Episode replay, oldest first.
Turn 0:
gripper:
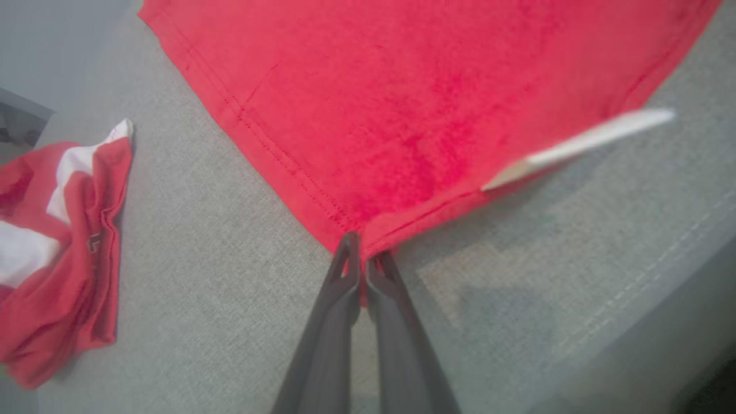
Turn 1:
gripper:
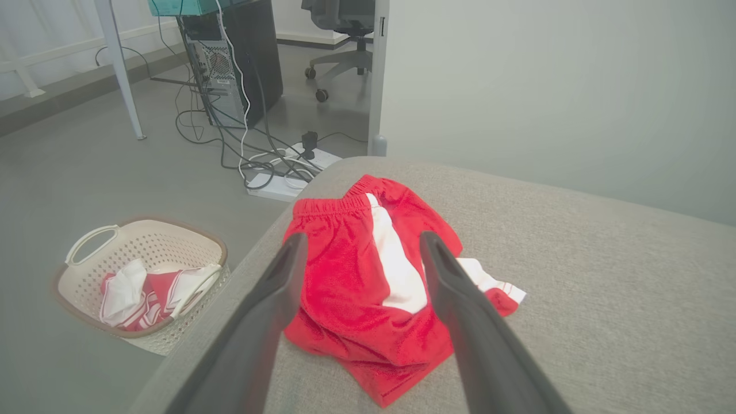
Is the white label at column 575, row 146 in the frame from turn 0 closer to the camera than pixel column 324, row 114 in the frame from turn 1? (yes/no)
Yes
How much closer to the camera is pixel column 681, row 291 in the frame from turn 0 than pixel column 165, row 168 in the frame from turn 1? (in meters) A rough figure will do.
0.96
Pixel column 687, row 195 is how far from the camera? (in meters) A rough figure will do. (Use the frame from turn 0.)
0.11
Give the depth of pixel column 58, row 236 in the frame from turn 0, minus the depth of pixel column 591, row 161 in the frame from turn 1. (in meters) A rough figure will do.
-0.44
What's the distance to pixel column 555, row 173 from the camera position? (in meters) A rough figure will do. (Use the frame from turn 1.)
0.66
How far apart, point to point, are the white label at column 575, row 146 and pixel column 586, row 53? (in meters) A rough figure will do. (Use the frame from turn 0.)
0.04
